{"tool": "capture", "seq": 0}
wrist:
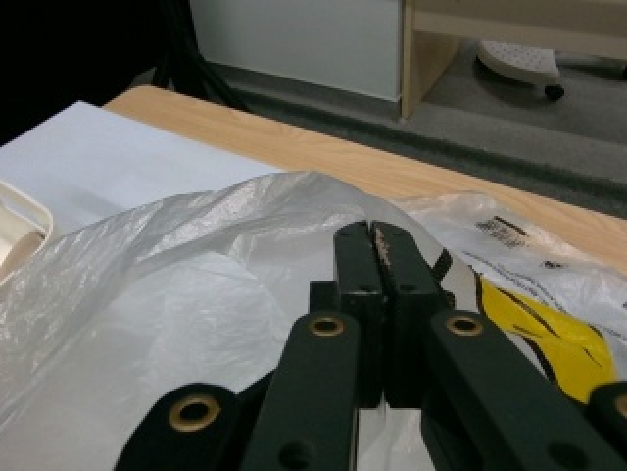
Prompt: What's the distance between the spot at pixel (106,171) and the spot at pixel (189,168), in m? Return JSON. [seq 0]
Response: {"estimate_m": 0.09}

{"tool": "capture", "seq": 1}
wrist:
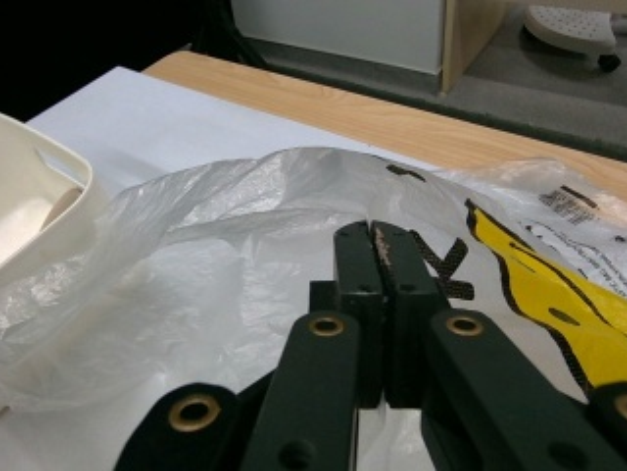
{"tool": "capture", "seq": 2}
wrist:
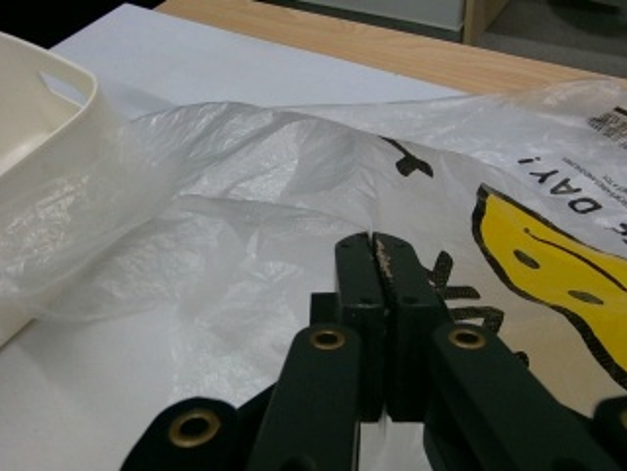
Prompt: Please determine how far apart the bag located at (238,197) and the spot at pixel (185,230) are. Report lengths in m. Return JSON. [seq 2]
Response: {"estimate_m": 0.04}

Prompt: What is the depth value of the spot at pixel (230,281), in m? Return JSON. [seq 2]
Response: {"estimate_m": 0.26}

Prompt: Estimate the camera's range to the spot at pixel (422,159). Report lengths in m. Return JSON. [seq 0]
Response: {"estimate_m": 1.40}

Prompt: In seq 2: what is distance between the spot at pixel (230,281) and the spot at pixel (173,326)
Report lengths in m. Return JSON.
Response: {"estimate_m": 0.04}

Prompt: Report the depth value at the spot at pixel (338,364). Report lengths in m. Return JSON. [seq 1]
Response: {"estimate_m": 0.06}

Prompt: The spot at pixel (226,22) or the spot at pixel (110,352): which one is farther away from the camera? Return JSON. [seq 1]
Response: {"estimate": "spot at pixel (226,22)"}

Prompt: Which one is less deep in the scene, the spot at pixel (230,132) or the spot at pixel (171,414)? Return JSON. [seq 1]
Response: {"estimate": "spot at pixel (171,414)"}

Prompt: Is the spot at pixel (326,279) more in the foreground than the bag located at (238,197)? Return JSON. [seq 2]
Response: {"estimate": true}

